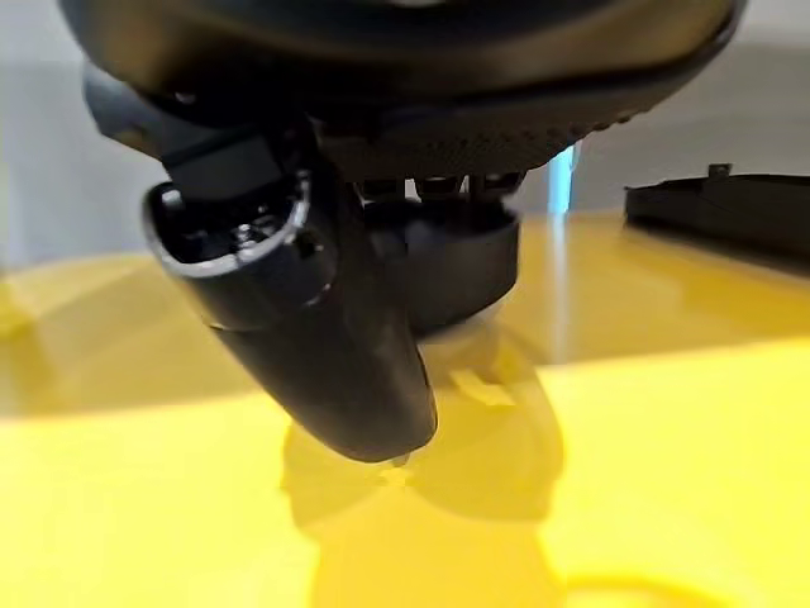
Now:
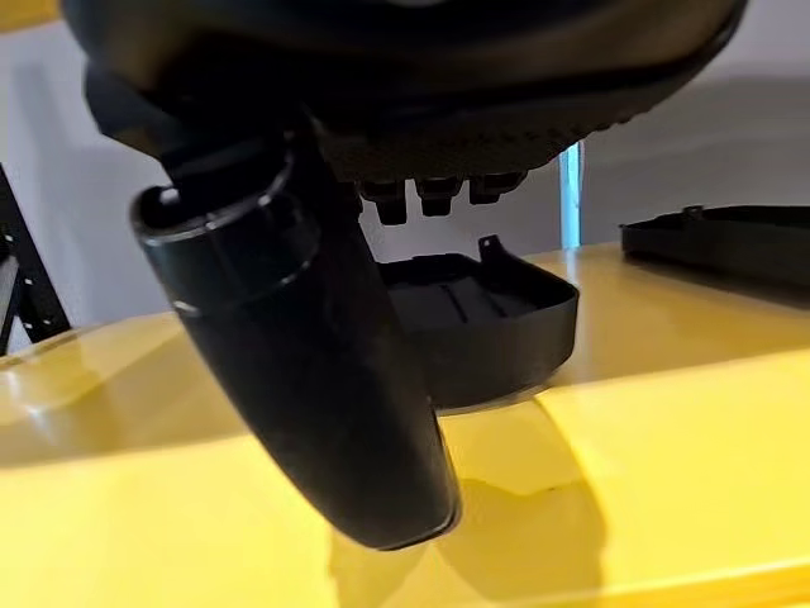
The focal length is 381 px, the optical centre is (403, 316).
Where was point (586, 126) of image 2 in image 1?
on the gripper
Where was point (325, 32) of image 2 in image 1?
on the gripper
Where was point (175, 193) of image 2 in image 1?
on the gripper
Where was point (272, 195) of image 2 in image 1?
on the gripper
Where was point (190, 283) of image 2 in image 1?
on the gripper
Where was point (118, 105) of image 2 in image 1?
on the gripper
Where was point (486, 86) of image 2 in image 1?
on the gripper
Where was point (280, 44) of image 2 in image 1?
on the gripper
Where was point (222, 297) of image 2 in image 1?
on the gripper
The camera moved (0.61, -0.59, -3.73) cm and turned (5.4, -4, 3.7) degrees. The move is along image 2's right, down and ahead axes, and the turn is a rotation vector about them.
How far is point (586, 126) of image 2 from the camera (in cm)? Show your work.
In image 1: it moves with the camera, so can't triangulate
Depth by eye: about 5.9 cm
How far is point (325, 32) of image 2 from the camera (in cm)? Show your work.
In image 1: it moves with the camera, so can't triangulate
Depth by eye: about 4.2 cm
